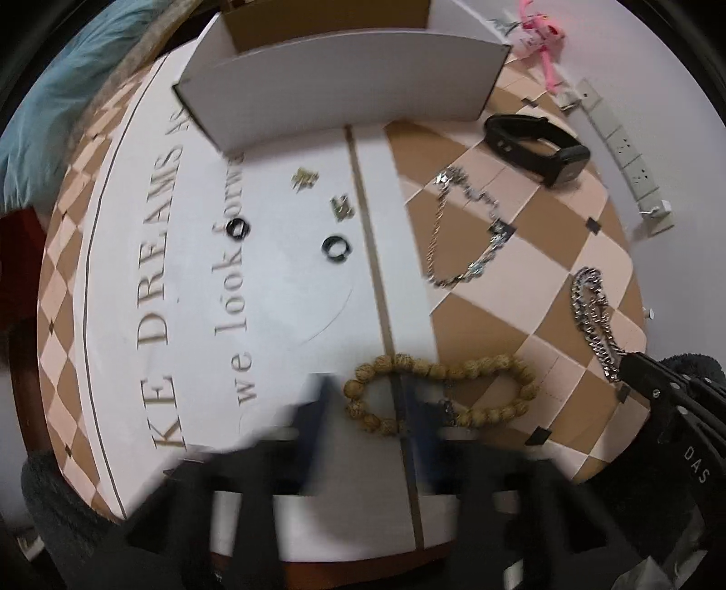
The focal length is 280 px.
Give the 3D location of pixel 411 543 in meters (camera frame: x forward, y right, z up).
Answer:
(0.115, 0.027, -0.135)

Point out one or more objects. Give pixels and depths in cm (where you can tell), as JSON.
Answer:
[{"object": "wooden bead bracelet", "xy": [434, 390]}, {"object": "thin necklace", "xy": [468, 228]}, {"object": "open white cardboard box", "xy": [340, 86], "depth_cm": 11.8}]

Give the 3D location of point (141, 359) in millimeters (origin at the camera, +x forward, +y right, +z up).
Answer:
(131, -140, -32)

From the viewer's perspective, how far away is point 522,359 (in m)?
0.131

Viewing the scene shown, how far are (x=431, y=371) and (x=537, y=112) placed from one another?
229 millimetres

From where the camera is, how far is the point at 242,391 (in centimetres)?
12.9

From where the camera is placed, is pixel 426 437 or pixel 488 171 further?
pixel 488 171

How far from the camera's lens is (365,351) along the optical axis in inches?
5.21

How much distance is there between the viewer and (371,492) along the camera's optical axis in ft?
0.398

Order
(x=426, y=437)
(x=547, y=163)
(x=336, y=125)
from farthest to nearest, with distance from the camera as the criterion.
(x=336, y=125)
(x=547, y=163)
(x=426, y=437)

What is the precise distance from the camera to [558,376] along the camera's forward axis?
12.9 cm

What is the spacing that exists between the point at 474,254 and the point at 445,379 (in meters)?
0.067

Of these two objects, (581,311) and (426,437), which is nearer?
(426,437)

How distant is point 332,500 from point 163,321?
0.140m

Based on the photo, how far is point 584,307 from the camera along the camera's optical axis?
5.28 inches

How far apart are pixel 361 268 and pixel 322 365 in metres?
0.051

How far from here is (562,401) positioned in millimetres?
127

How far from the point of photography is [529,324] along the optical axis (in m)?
0.133
